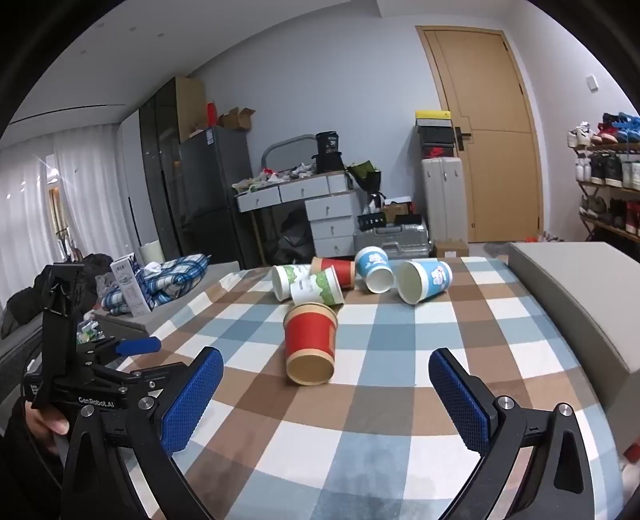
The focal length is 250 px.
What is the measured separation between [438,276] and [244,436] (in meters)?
0.358

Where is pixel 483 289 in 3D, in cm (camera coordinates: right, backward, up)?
(28.9, -39.0, -2.2)

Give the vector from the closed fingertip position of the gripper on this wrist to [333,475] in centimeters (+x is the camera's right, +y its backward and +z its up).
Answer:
(0.4, -2.5, -12.6)

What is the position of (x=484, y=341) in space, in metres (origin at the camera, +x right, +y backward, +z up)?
(0.204, -0.266, -0.084)

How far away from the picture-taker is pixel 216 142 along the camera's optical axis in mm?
1756

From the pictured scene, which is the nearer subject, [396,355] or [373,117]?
[396,355]

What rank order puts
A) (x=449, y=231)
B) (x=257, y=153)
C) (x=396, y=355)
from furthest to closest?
(x=257, y=153) > (x=449, y=231) > (x=396, y=355)

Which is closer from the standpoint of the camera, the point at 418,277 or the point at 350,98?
the point at 418,277

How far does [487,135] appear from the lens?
151.8 centimetres

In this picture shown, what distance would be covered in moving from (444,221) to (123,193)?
11.807ft

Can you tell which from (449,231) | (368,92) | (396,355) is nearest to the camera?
(396,355)

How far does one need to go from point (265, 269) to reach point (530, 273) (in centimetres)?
66.9

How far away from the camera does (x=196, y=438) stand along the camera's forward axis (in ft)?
0.639

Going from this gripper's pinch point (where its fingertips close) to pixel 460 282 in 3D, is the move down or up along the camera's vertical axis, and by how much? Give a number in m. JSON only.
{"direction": "up", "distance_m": 0.026}

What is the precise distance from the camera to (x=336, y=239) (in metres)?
1.842

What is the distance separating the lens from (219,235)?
209.1cm

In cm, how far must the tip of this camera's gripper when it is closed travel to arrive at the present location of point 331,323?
17.0

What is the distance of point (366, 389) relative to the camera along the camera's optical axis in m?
0.246

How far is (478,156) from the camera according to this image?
1.626 metres

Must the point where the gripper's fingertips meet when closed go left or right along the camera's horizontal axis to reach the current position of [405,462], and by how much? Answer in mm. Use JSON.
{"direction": "right", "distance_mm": 64}

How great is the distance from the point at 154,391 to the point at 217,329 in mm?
299

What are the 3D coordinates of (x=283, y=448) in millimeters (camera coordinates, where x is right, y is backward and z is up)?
(-41, -186, -158)

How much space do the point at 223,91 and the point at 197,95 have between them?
31.6 centimetres

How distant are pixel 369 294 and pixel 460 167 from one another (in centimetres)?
140.5

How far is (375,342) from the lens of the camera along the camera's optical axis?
1.052ft

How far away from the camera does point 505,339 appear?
0.257 metres

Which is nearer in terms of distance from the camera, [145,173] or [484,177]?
[484,177]
